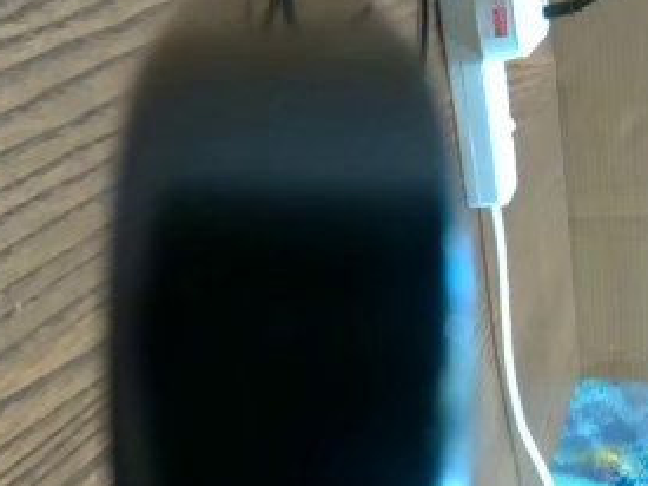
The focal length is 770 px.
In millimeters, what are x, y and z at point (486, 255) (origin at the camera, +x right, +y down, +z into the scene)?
(122, 11, 591)

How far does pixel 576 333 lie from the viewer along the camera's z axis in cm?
95.3

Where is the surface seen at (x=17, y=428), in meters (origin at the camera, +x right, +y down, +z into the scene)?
(-0.078, 0.047, 0.187)

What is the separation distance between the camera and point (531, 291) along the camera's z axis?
0.729 m

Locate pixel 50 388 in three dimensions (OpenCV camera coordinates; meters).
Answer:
(-0.073, 0.039, 0.197)

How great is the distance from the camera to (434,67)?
1.624ft

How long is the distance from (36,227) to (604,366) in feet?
2.930

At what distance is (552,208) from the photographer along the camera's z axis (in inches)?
32.97

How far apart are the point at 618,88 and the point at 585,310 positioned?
264 mm

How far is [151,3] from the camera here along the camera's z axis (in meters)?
0.245

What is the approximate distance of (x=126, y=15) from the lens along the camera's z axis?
23.4 centimetres

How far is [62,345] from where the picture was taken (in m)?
0.202

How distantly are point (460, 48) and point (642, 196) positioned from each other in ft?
1.551

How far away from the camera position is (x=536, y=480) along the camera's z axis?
717 millimetres

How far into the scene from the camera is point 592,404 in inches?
39.67

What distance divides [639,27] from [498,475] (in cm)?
50.6

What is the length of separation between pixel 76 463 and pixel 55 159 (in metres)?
0.084
